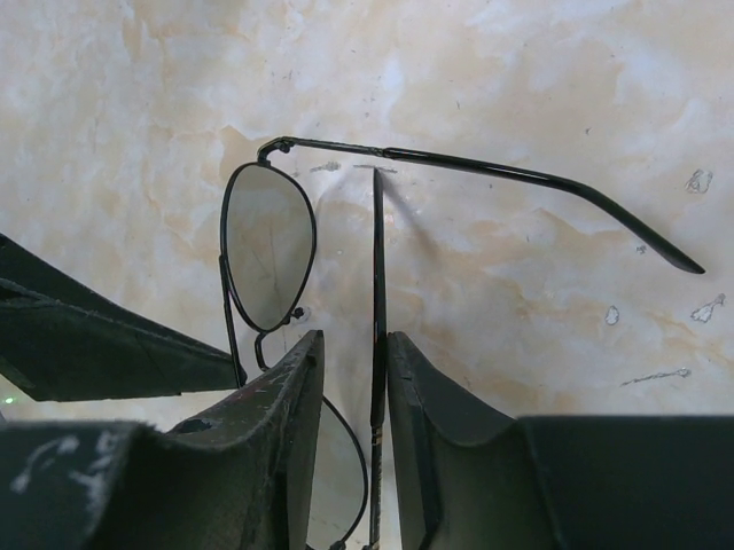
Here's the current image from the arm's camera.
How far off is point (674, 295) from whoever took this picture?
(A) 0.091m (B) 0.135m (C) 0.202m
(B)
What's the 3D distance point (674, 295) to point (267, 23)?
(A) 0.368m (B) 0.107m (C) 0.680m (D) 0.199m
(D)
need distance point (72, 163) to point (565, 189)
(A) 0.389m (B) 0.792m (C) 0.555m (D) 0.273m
(D)
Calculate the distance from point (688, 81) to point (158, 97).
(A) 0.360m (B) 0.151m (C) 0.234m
(C)
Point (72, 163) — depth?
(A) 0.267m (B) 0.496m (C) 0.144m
(A)
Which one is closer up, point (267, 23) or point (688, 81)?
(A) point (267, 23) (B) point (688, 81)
(B)
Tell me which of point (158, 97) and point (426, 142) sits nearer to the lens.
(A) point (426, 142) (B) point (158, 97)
(A)
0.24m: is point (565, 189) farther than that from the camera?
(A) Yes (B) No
(B)
